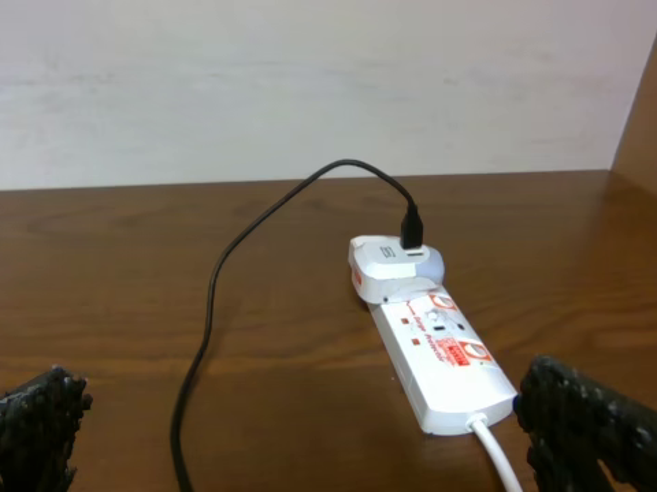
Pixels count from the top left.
Operator: If the end effector travels 110 millimetres straight along where it's pointed, does it stop short of the power strip?
1: Yes
2: No
Robot: 1
Operator: How far left/right must the TCP travel to sit in line with the power strip?
1: left by 108 millimetres
2: right by 108 millimetres
Robot: 2
